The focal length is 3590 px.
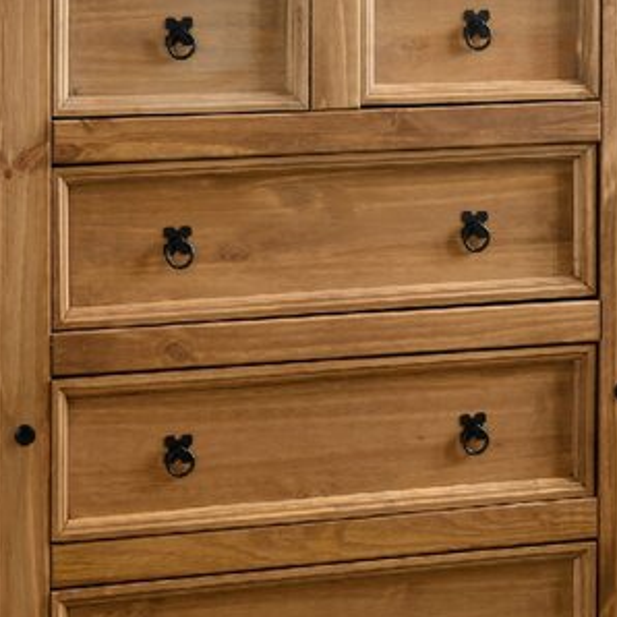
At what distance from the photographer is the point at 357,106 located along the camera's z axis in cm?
390

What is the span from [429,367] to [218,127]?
40cm

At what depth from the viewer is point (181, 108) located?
3.81 metres

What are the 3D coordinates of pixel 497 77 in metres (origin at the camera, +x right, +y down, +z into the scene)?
(0.21, -0.26, 4.00)

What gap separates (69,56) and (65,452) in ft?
1.41

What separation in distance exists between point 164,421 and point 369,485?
27 cm

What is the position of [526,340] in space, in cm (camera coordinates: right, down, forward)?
(25, 4, 407)

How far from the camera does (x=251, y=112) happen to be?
152 inches

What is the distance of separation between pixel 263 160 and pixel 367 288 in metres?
0.21

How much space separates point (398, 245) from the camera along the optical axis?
13.1 ft

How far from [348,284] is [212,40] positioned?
33 cm

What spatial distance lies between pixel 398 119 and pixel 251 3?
21cm

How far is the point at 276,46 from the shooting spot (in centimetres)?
387

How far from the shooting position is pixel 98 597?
3.91m

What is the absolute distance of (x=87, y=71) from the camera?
12.4ft

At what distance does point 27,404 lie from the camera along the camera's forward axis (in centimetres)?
382

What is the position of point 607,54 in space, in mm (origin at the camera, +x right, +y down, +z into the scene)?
(336, -285, 4028)

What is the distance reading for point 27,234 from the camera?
377 centimetres
